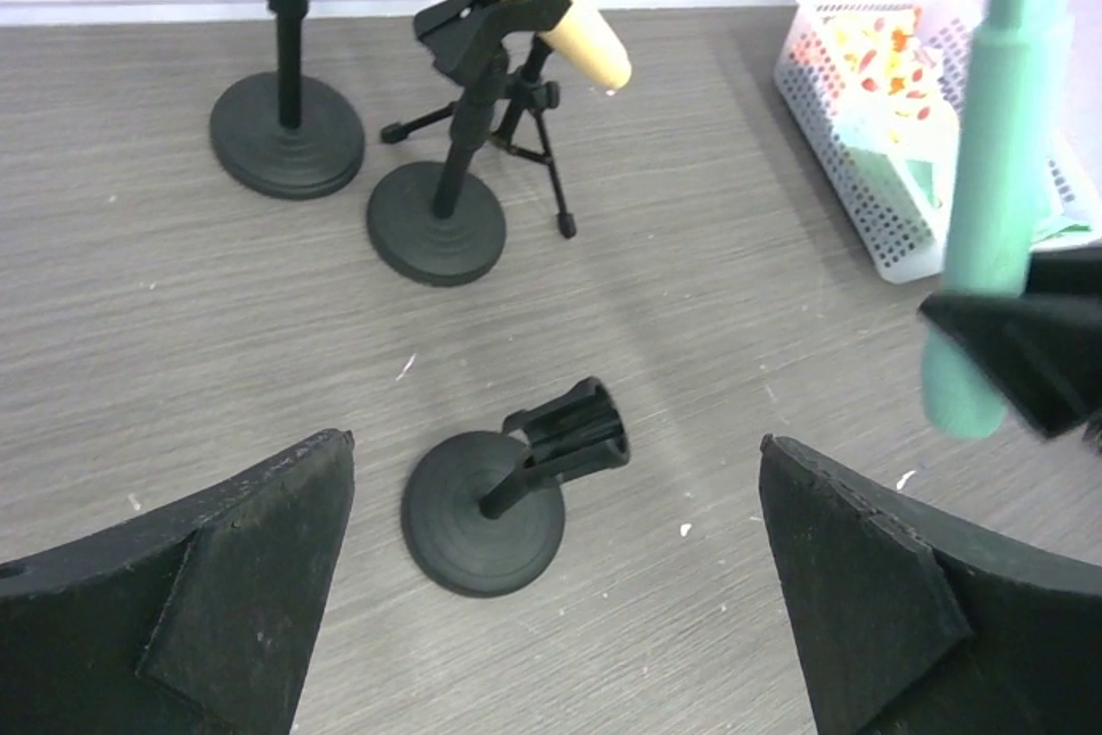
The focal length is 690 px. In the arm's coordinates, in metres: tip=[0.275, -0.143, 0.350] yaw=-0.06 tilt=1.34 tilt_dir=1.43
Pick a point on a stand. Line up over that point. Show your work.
Stand: pixel (484, 503)
Spot straight below the gripper: (384, 605)
Offset right in the image ≈ 0.053 m
Offset up in the image ≈ 0.061 m
Image right, in the arm's axes = (cos(yaw), sin(yaw)) = (cos(-0.06), sin(-0.06)) = (0.998, -0.060)
Image up, in the arm's axes = (-sin(yaw), cos(yaw)) = (0.060, 0.998)
Move = offset right * image right + offset up * image up = 0.053 * (0.998, -0.060) + 0.061 * (0.060, 0.998) = (0.057, 0.058) m
New position = tip + move = (0.275, -0.143) + (0.057, 0.058) = (0.332, -0.085) m
Distance to move = sqrt(0.057^2 + 0.058^2) = 0.081 m
Lined up before the move (within 0.02 m)? 0.081 >= 0.02, so no
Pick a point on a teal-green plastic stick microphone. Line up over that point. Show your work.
Teal-green plastic stick microphone: pixel (1023, 35)
Spot straight below the gripper: (384, 605)
Offset right in the image ≈ 0.164 m
Offset up in the image ≈ 0.158 m
Image right, in the arm's axes = (cos(yaw), sin(yaw)) = (cos(-0.06), sin(-0.06)) = (0.998, -0.060)
Image up, in the arm's axes = (-sin(yaw), cos(yaw)) = (0.060, 0.998)
Move = offset right * image right + offset up * image up = 0.164 * (0.998, -0.060) + 0.158 * (0.060, 0.998) = (0.173, 0.148) m
New position = tip + move = (0.275, -0.143) + (0.173, 0.148) = (0.448, 0.005) m
Distance to move = sqrt(0.173^2 + 0.148^2) = 0.228 m
Lined up before the move (within 0.02 m)? 0.228 >= 0.02, so no
